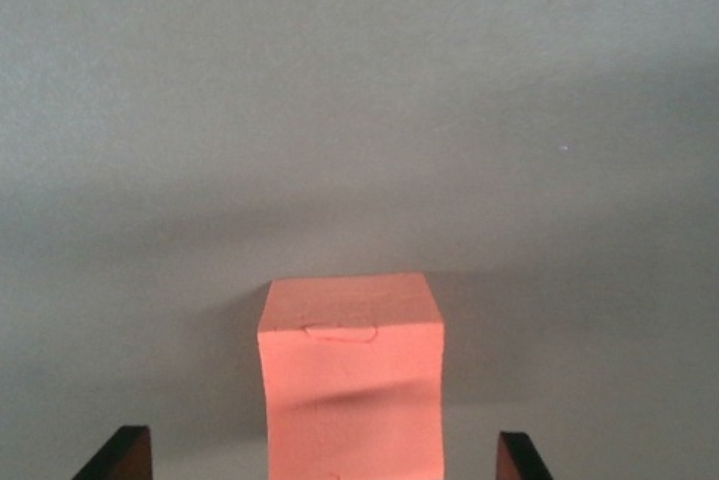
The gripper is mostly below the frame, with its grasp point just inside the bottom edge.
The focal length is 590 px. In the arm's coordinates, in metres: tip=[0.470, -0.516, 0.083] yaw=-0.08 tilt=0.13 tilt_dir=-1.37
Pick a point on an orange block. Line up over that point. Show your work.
Orange block: at (351, 345)
Spot straight below the gripper: (327, 420)
Error right in the image ≈ 0.009 m
Error up in the image ≈ 0.026 m
Image right, in the arm's axes = (cos(yaw), sin(yaw)) = (cos(-0.08), sin(-0.08)) = (0.997, -0.080)
Image up, in the arm's axes = (-sin(yaw), cos(yaw)) = (0.080, 0.997)
Move = error right × image right + error up × image up = 0.009 × (0.997, -0.080) + 0.026 × (0.080, 0.997) = (0.011, 0.025) m
Target = tip + move = (0.470, -0.516) + (0.011, 0.025) = (0.481, -0.491) m
Length of the move = √(0.011² + 0.025²) = 0.027 m
Lined up already (within 0.02 m)? 0.027 ≥ 0.02, so no
